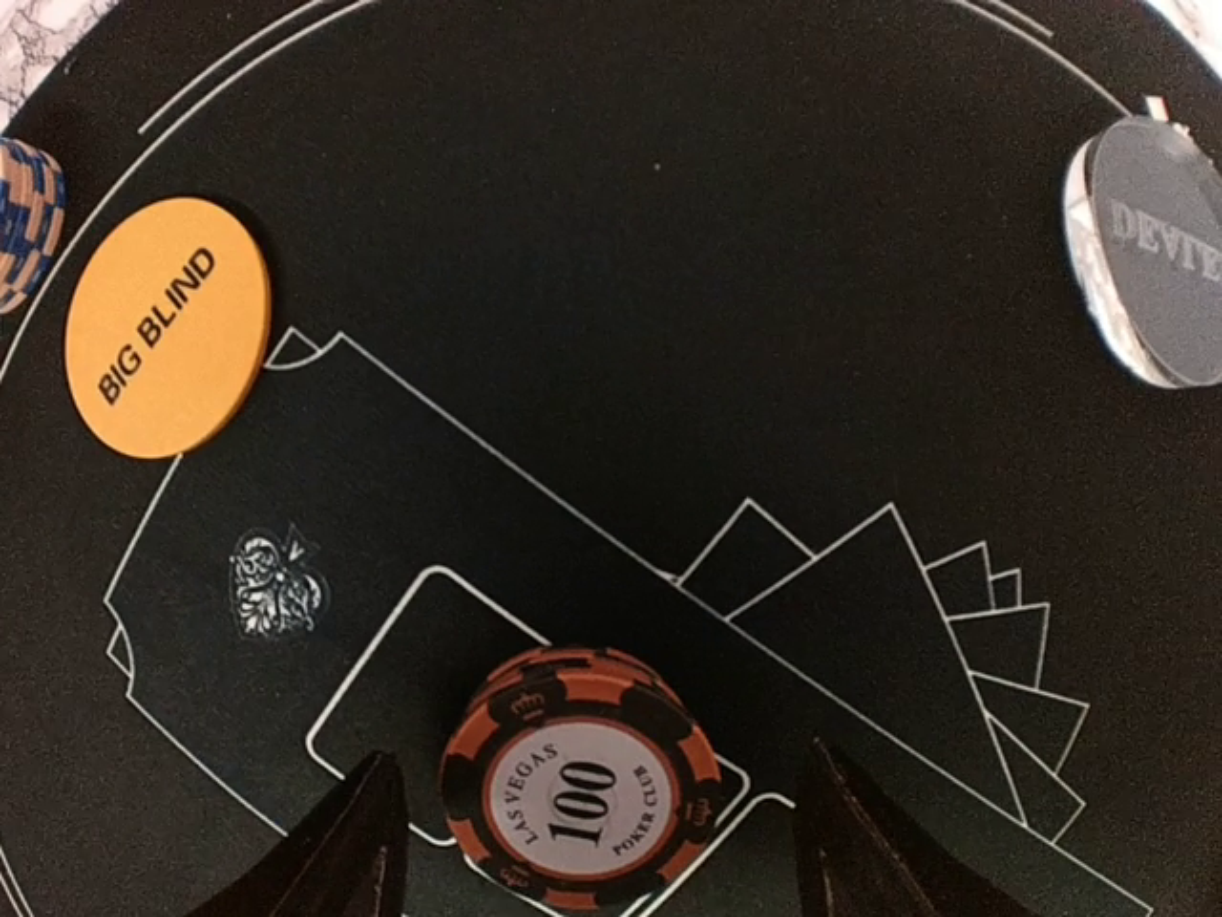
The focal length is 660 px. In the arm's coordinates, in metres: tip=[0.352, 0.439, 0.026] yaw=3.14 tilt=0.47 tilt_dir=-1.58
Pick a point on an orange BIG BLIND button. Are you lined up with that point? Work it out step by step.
Orange BIG BLIND button: at (168, 325)
Where the gripper would land: (602, 787)
Offset right in the picture ≈ -0.077 m
Offset up in the picture ≈ 0.076 m
Picture right, in the arm's axes = (cos(yaw), sin(yaw)) = (cos(3.14), sin(3.14)) = (-1.000, 0.002)
Picture up, in the arm's axes = (-sin(yaw), cos(yaw)) = (-0.002, -1.000)
Move = offset right × picture right + offset up × picture up = -0.077 × (-1.000, 0.002) + 0.076 × (-0.002, -1.000) = (0.077, -0.076) m
New position = tip + move = (0.352, 0.439) + (0.077, -0.076) = (0.429, 0.363) m
Length of the move = √(0.077² + (-0.076)²) = 0.108 m
Lined up (within 0.02 m)? 0.108 ≥ 0.02, so no
